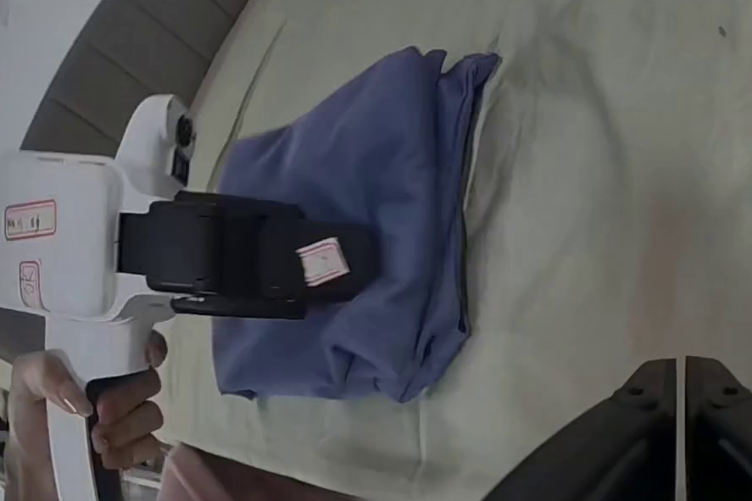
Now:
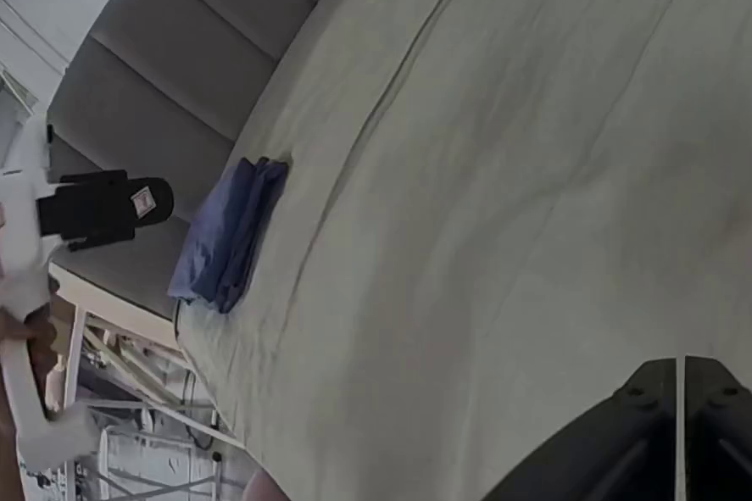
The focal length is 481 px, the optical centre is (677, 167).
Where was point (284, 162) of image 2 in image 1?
hidden
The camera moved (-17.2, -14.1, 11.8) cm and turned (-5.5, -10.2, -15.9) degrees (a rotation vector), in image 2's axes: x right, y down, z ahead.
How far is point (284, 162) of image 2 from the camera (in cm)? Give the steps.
In image 1: hidden, so can't triangulate
Depth by eye: about 43.8 cm
